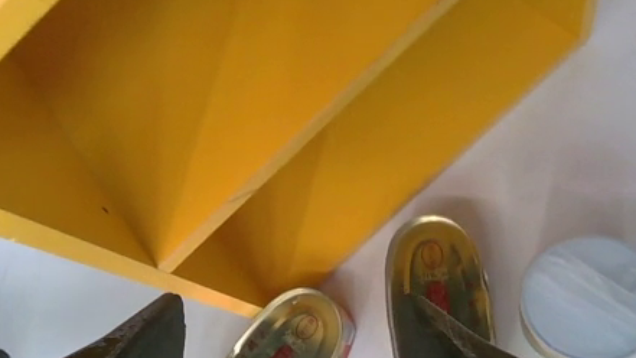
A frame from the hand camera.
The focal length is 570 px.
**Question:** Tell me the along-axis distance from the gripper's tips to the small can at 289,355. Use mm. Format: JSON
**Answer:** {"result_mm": 118}

